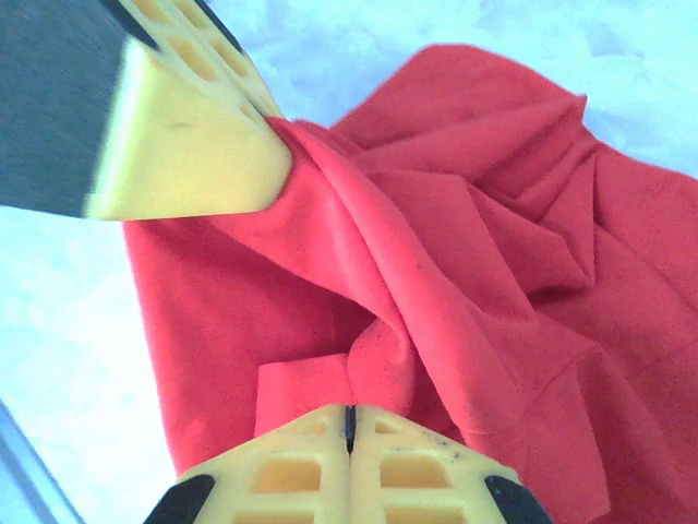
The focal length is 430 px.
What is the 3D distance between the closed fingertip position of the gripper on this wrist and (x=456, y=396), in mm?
30

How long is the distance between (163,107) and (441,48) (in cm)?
25.8

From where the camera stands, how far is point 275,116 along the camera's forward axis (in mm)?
103

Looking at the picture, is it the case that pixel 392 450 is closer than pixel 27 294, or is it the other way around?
pixel 392 450

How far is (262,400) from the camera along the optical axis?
14.1cm

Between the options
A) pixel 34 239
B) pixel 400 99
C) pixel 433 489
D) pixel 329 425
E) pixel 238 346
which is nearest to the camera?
pixel 433 489

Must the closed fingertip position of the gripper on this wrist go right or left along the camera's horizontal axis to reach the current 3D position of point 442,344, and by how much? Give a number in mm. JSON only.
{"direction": "right", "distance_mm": 22}

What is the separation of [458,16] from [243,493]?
0.372 metres

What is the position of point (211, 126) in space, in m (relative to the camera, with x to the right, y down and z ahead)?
(-0.026, -0.026, 0.080)

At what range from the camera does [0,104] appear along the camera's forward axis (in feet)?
0.235

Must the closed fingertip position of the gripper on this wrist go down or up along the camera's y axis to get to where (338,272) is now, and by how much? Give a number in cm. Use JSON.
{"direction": "up", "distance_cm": 3.4}

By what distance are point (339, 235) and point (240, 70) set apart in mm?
47

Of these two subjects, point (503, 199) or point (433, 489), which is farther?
point (503, 199)

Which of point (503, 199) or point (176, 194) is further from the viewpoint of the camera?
point (503, 199)

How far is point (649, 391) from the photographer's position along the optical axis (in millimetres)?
176

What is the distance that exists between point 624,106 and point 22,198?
0.318m

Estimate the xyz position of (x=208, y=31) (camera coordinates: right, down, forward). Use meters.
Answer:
(-0.033, -0.056, 0.101)

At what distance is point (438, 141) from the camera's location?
215 millimetres

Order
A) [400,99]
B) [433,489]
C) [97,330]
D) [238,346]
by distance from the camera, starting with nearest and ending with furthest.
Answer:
[433,489] → [238,346] → [400,99] → [97,330]

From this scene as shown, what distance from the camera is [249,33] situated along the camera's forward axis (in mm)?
395

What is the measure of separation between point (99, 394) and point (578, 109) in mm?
343

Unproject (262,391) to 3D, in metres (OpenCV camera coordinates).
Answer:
(-0.029, 0.041, 0.141)

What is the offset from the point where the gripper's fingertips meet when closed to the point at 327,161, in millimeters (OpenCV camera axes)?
(-6, -59, 4)

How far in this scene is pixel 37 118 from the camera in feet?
0.239

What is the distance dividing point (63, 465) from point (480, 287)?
0.967ft

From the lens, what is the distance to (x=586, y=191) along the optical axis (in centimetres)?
20.7

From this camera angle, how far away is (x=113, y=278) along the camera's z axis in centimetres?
32.8
